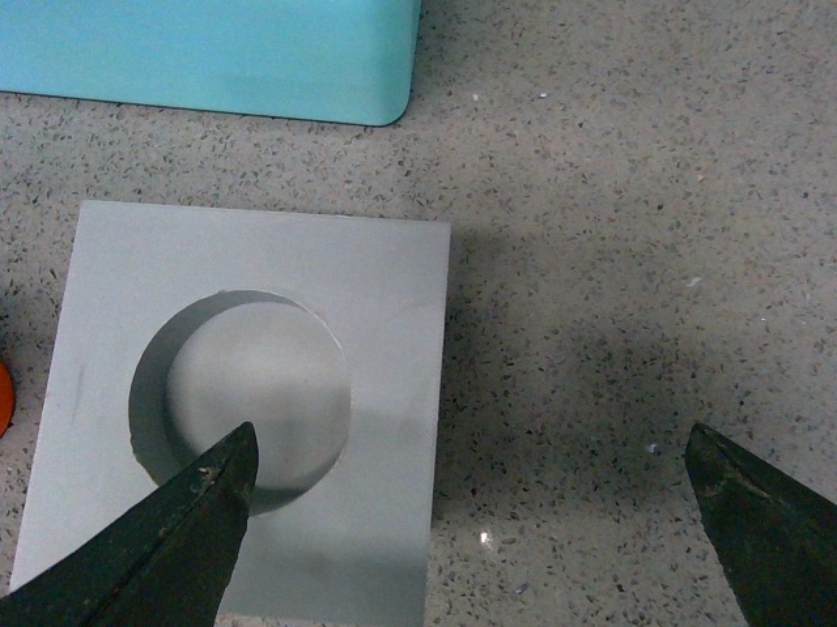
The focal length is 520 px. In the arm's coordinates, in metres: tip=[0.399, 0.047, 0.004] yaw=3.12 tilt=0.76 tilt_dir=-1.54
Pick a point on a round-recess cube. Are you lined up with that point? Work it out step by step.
Round-recess cube: pixel (288, 379)
Where the gripper would land if lowered vertically: (451, 438)
Error right in the picture ≈ -0.039 m
Error up in the picture ≈ 0.013 m
Picture right, in the arm's axes = (cos(yaw), sin(yaw)) = (cos(3.12), sin(3.12)) = (-1.000, 0.022)
Picture up, in the arm's axes = (-sin(yaw), cos(yaw)) = (-0.022, -1.000)
Move = error right · picture right + error up · picture up = -0.039 · (-1.000, 0.022) + 0.013 · (-0.022, -1.000) = (0.039, -0.014) m
New position = tip + move = (0.399, 0.047) + (0.039, -0.014) = (0.438, 0.033) m
Length of the move = √(0.039² + (-0.014)²) = 0.041 m
Lined up (within 0.02 m)? 0.041 ≥ 0.02, so no
